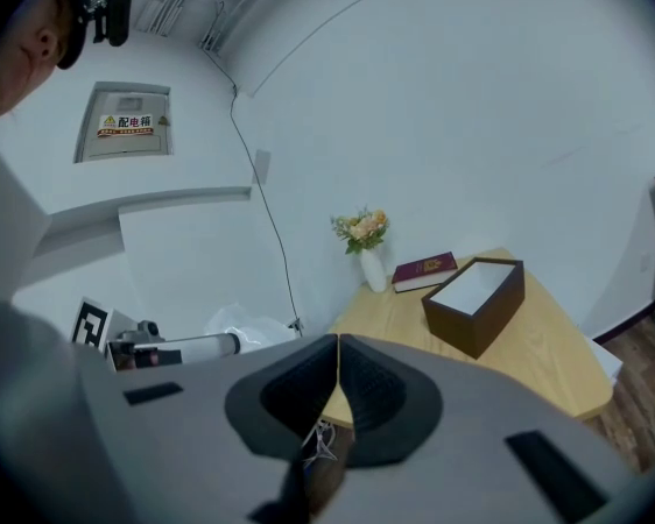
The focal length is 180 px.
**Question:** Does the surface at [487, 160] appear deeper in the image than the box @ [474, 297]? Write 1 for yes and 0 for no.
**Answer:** 1

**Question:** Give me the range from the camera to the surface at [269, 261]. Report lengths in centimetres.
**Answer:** 99.3 cm or so.

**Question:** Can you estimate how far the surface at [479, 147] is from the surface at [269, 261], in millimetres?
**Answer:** Estimated: 1102 mm.

